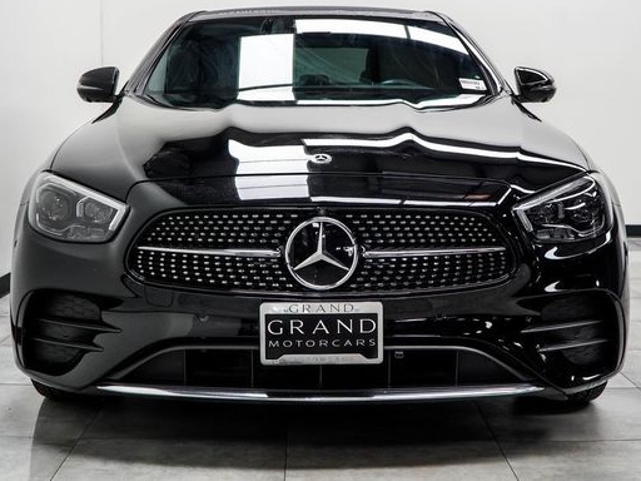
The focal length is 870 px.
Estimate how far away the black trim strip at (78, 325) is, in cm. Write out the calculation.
Edge pixels: (39, 321), (118, 331)
True size ≈ 22.2 cm
Apparent size = sqrt((118 - 39)^2 + (331 - 321)^2) = 80 px
Depth = focal length * true size / apparent size = 870 * 22.2 / 80 = 241.4 cm
